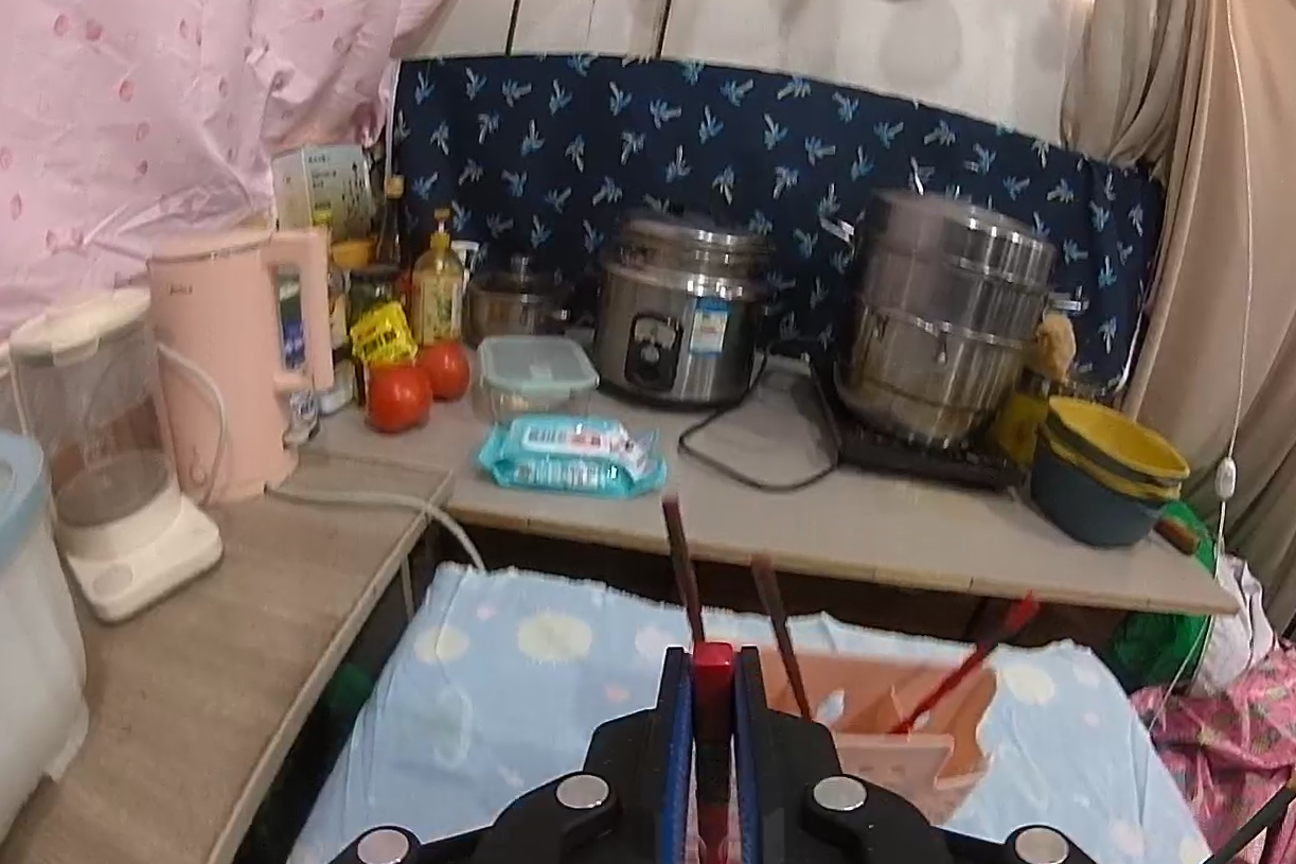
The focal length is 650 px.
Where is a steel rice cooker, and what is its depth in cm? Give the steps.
Pixel: (684, 297)
Edges: (670, 403), (691, 219)
Apparent span = √((691 - 670)² + (403 - 219)²) = 185 px
True span ≈ 25.2 cm
Distance from the camera = focal length × true span / apparent span = 650 × 25.2 / 185 = 88.5 cm
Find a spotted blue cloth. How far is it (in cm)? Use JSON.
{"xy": [495, 689], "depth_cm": 44.5}
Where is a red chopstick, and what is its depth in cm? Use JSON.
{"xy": [1013, 628], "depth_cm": 31.1}
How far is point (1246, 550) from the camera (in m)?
1.08
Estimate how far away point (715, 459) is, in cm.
80.6
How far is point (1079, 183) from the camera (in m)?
0.96
